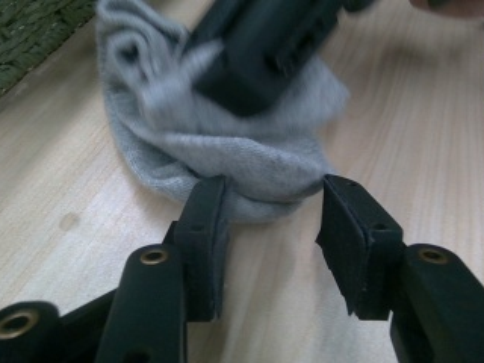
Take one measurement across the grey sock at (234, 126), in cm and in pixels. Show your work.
Actual size ≈ 7.0 cm
Endpoints: (103, 85), (322, 154)
Apparent size = √((322 − 103)² + (154 − 85)²) = 230 px
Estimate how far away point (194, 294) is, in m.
0.069
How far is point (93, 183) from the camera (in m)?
0.115
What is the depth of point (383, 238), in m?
0.069
